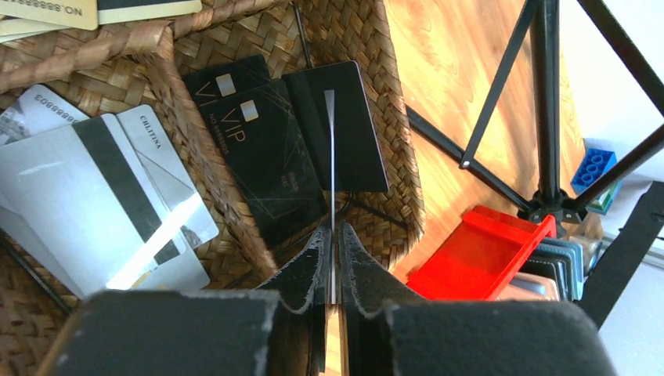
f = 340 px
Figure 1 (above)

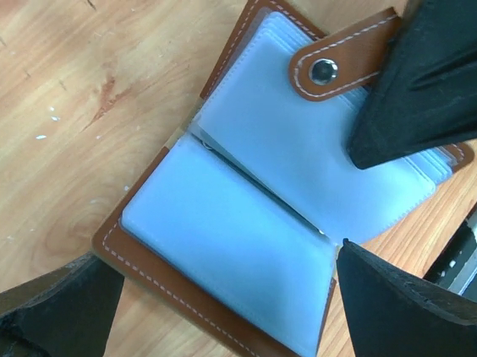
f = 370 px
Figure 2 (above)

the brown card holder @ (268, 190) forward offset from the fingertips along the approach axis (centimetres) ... 3.0
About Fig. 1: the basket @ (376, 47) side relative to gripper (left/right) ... right
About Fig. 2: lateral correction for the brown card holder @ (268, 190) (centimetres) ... right 1.6
